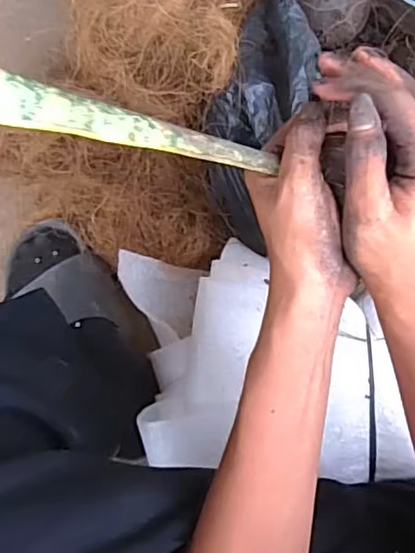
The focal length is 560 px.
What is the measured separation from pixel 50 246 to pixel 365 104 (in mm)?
402

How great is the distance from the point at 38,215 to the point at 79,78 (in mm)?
181

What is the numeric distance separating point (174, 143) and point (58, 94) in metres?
0.058

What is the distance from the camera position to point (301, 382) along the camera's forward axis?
0.312 metres

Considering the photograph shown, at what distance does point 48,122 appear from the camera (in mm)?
261

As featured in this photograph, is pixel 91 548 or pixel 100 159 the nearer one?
pixel 91 548

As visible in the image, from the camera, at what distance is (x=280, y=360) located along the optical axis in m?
0.306

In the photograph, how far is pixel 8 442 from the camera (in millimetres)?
360

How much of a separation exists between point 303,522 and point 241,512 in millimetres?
45

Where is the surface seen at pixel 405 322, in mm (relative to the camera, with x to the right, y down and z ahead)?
(108, 24, 303)

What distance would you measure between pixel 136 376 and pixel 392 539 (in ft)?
0.895

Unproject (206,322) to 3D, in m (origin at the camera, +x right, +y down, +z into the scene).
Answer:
(0.001, 0.038, 0.510)

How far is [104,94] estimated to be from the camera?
48.4cm

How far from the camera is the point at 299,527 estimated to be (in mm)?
329

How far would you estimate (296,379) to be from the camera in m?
0.310

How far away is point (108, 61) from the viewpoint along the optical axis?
48.1 cm

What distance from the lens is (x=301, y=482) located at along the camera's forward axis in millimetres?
323

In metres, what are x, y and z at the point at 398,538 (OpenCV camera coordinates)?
(0.127, 0.170, 0.388)

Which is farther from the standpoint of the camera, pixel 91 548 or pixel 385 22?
pixel 385 22

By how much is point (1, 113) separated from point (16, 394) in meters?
0.205
